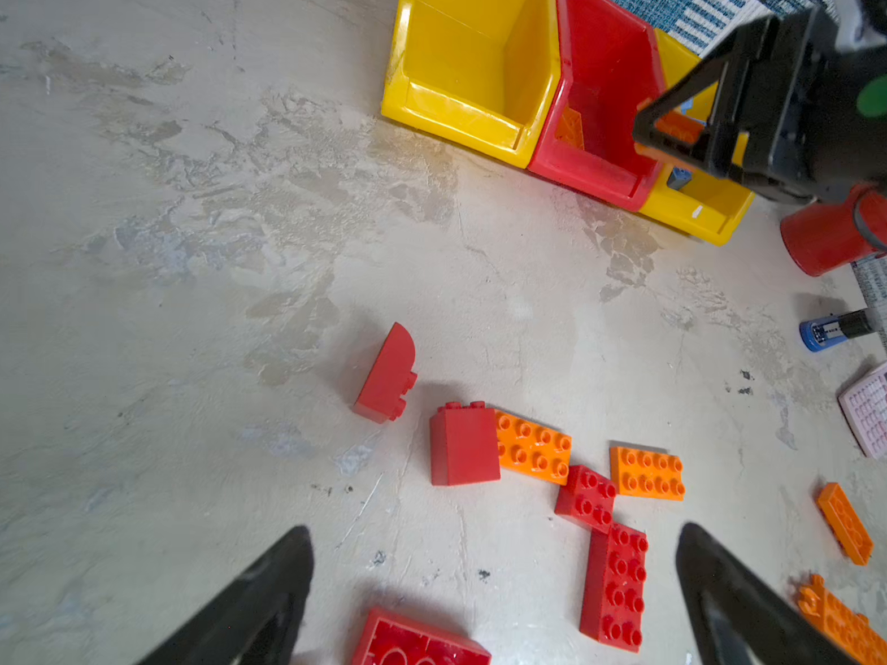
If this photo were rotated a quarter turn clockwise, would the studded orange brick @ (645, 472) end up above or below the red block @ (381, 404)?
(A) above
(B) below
B
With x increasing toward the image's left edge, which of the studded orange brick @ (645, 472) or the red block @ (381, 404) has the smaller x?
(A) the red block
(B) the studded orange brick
B
